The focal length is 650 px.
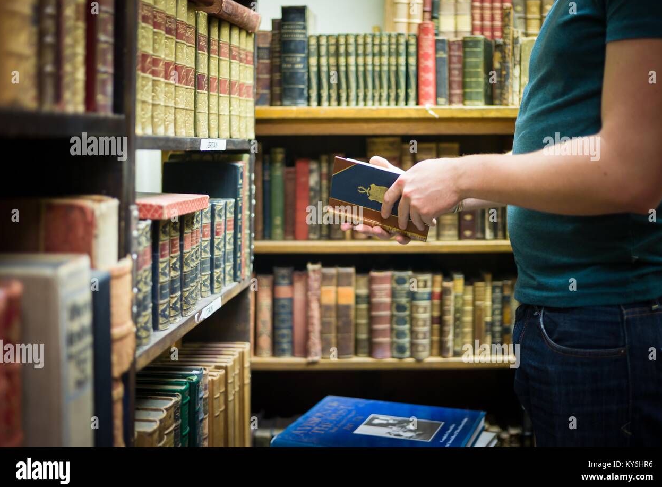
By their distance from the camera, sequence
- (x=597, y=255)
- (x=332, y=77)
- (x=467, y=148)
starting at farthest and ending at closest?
(x=467, y=148)
(x=332, y=77)
(x=597, y=255)

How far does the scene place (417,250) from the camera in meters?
2.14

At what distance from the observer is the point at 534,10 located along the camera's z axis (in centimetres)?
217

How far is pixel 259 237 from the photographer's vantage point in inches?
85.9

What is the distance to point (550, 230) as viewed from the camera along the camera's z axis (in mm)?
1014

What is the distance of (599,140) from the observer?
0.84 meters

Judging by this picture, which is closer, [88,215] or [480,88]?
[88,215]

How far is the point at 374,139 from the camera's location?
2180mm

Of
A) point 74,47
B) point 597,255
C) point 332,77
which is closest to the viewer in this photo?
point 74,47

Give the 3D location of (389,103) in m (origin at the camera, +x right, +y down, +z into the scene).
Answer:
(0.19, -0.45, 2.09)

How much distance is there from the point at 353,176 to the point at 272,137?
4.47ft

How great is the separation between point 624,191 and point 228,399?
102cm

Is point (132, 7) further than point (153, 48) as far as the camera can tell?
No

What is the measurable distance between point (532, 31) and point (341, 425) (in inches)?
58.3

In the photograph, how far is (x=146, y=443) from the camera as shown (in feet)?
3.40

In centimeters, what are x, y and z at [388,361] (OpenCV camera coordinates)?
(19, 39, 215)

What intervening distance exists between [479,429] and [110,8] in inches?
45.9

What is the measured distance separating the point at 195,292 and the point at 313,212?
2.94 feet

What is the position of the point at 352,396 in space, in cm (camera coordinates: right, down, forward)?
(9, 61, 261)

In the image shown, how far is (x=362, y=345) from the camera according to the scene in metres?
2.18

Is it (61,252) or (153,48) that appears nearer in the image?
(61,252)

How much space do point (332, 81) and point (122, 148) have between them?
1.29m

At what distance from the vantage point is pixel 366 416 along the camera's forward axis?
152cm
